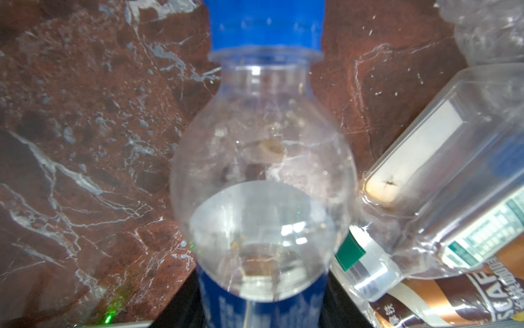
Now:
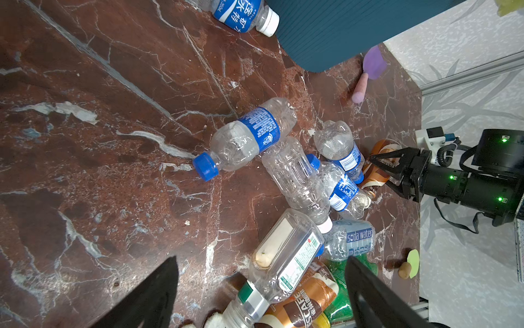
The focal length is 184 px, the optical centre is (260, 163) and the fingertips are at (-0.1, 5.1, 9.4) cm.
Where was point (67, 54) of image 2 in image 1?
out of view
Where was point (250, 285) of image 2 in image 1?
[359, 242]
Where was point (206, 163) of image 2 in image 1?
out of view
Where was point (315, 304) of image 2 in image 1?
out of view
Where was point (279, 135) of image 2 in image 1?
out of view
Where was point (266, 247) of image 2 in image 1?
[396, 171]
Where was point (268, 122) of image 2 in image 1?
out of view
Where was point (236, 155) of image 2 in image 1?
out of view
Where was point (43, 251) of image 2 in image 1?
[27, 189]
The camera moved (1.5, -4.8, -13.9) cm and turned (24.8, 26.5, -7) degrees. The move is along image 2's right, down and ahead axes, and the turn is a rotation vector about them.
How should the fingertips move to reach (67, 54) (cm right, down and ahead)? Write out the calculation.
In image 1: out of view, so can't triangulate
Depth by eye ≈ 18.3 cm
Right of the camera ≈ -19.3 cm
Down from the camera ≈ -10.2 cm
From the fingertips = (right, down, depth) - fingertips = (-19.3, -10.2, 18.3) - (-0.1, 5.1, 9.4) = (-19.2, -15.3, 8.9) cm
Is that point where the fingertips would close? no
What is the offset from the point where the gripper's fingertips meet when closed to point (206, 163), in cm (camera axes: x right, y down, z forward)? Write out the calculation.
In image 1: out of view, so can't triangulate
Depth by eye ≈ 21.3 cm
Right of the camera = (x - centre x) · depth / focal length = (206 - 260) · 21.3 / 184 = -6.3 cm
Down from the camera = (y - centre y) · depth / focal length = (163 - 163) · 21.3 / 184 = 0.0 cm
From the fingertips = (right, down, depth) - fingertips = (-6.3, 0.0, 21.3) - (-0.1, 5.1, 9.4) = (-6.2, -5.1, 11.9) cm
Is that point where the fingertips would close? no
